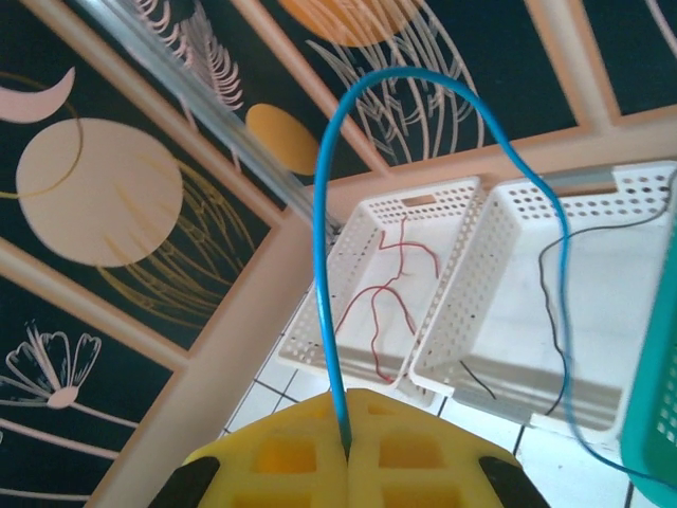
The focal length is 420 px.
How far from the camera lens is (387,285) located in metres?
0.709

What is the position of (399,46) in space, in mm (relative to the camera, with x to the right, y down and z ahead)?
(76, -263, 515)

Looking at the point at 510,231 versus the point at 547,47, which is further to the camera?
the point at 510,231

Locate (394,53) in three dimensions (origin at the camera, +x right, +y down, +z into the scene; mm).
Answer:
(71, -260, 528)

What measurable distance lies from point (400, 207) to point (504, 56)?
0.315 meters

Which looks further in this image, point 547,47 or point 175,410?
point 175,410

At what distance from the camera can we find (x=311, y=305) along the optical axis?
2.307ft

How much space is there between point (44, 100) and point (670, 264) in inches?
32.93

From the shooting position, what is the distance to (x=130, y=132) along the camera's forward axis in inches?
28.87

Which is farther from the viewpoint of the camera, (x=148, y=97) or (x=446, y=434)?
(x=148, y=97)

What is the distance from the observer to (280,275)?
3.032ft

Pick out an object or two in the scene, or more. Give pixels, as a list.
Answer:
- blue cable (322, 265)

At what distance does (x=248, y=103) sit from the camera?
764 millimetres

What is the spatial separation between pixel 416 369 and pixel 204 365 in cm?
50.3

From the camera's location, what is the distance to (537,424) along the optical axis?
1.140 ft

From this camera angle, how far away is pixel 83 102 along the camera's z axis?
2.247 feet

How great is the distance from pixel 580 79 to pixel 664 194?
0.150m

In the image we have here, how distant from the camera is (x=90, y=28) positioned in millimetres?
687
